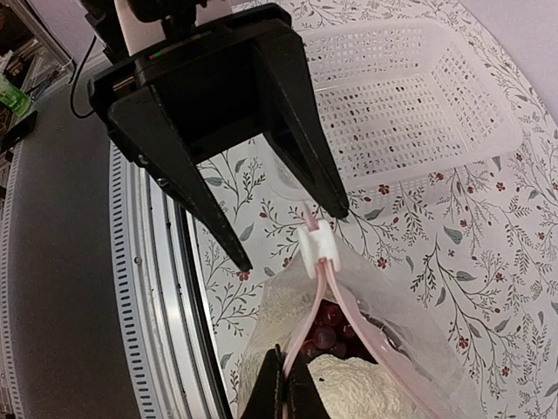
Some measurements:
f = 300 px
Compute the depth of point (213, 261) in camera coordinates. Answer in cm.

About 40.1 cm.

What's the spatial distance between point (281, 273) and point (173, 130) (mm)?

That's roughly 301 mm.

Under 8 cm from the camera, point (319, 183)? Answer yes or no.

no

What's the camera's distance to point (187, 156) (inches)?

The camera is 4.0 in from point (187, 156).

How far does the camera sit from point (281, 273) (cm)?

I'd say 37.8 cm.

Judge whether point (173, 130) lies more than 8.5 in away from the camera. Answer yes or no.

no

